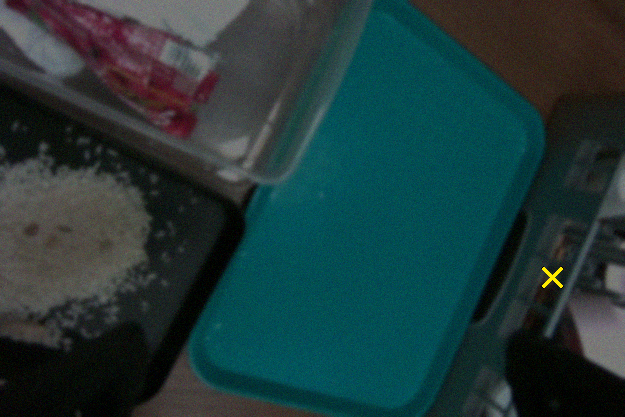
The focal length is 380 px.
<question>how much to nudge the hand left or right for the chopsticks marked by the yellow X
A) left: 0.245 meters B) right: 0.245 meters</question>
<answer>B)</answer>
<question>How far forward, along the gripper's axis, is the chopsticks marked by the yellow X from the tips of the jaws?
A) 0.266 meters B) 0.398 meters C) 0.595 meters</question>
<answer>A)</answer>
